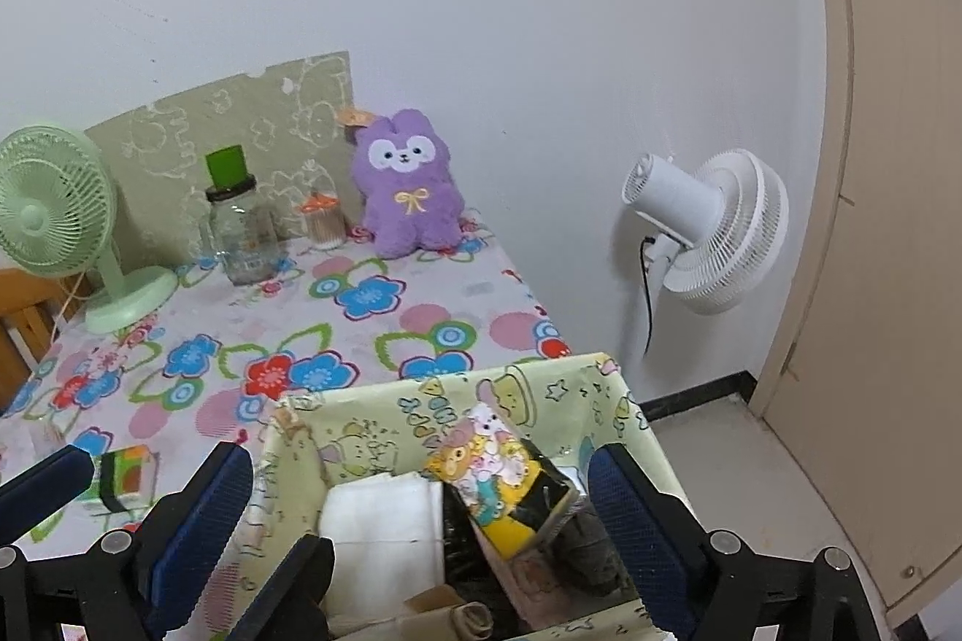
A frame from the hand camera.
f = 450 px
Q: Answer right or left: where is the purple plush relative to the basket at [574, 405] in the photo?
A: Left.
Q: Does the purple plush exceed the width that fits between gripper fingers opened to 6 centimeters?
A: Yes.
Q: vertically in the picture, does the purple plush go down or up to reach the basket at [574, 405]?
A: Down.
Q: compared to the basket at [574, 405], is the purple plush closer to or farther from the camera?
A: Farther.
